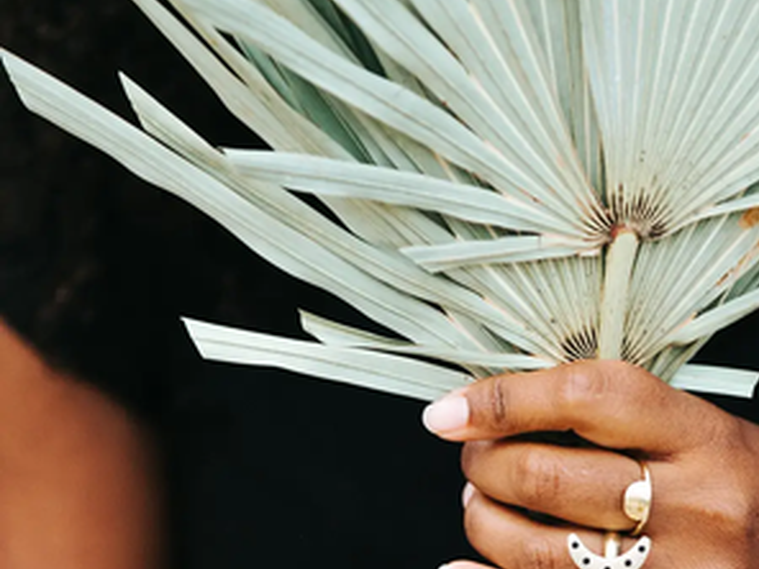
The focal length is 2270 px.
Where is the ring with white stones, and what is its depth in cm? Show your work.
Location: (608, 562)
Endpoints: (573, 562), (644, 562)
Size in pixels = 644 - 573 = 71 px
True size ≈ 1.9 cm
Distance from the camera = focal length × true size / size in pixels = 2270 × 1.9 / 71 = 60.7 cm
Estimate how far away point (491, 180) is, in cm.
57.8
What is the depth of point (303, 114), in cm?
58.4
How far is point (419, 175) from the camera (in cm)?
56.9
